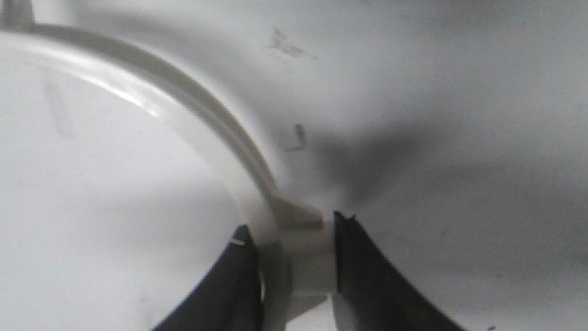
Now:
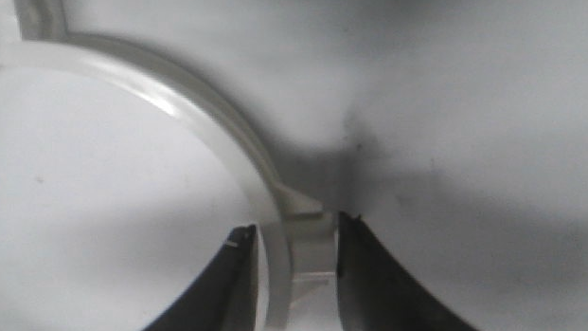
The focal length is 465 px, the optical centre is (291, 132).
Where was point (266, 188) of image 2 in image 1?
moved
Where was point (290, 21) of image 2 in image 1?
out of view
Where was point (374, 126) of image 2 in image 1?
out of view
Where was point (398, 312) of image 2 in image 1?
on the gripper
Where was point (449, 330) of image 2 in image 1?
on the gripper
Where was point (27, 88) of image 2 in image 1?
out of view
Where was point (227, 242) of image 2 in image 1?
on the gripper
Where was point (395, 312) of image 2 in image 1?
on the gripper
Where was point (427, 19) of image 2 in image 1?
out of view
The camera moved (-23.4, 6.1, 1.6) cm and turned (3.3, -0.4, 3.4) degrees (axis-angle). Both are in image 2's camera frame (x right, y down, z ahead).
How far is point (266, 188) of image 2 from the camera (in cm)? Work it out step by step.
Same point in image 1: it moved, so can't triangulate
Estimated depth ~ 12.4 cm
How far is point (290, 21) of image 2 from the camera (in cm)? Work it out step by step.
Same point in image 1: out of view, so can't triangulate
Estimated depth ~ 12.6 cm
